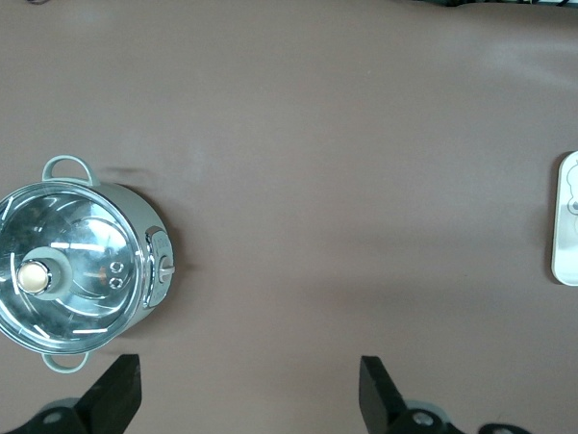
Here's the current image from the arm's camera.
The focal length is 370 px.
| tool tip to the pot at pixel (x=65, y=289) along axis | 12.7 in. |
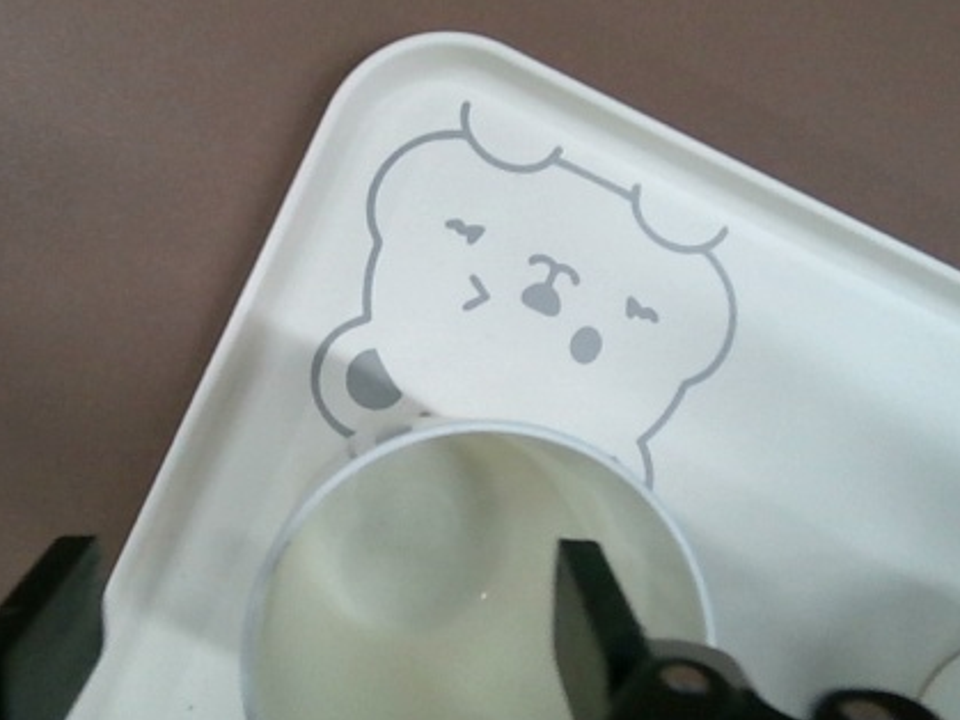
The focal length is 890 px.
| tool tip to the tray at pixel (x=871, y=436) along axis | 2.8 in. |
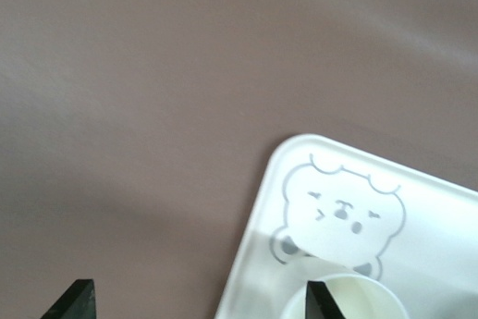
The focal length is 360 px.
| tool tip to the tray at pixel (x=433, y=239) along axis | 4.7 in. |
